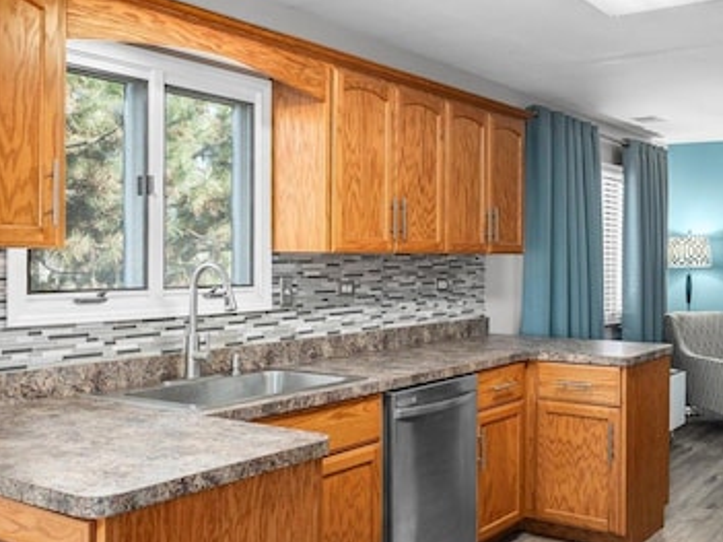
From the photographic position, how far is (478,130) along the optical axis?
413 centimetres

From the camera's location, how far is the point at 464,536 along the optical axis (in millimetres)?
3376

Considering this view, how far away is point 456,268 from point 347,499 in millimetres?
1907

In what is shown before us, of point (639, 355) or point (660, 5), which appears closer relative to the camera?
point (660, 5)

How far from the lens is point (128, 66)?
291 cm

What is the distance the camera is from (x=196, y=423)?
2215 millimetres

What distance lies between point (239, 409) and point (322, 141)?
127 centimetres

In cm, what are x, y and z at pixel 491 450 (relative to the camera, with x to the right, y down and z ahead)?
(56, 78, 358)

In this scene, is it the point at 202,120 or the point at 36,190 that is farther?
the point at 202,120

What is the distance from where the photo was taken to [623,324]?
6053 mm

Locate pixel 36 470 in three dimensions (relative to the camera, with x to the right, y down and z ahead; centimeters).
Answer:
(-65, 40, 177)

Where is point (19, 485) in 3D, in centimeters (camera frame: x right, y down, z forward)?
(-66, 41, 169)

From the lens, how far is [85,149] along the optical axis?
9.24ft

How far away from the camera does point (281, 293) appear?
3470 millimetres

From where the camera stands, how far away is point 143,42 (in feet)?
8.74

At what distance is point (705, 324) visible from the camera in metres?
6.43

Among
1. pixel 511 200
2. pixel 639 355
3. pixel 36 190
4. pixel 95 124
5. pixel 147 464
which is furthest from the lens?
pixel 511 200

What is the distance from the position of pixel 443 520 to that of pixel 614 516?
87 centimetres

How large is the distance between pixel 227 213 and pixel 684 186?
5067 mm

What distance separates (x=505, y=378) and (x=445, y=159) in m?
1.04

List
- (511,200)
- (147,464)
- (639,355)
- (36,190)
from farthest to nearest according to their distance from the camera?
(511,200)
(639,355)
(36,190)
(147,464)

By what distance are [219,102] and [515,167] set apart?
1.77 m
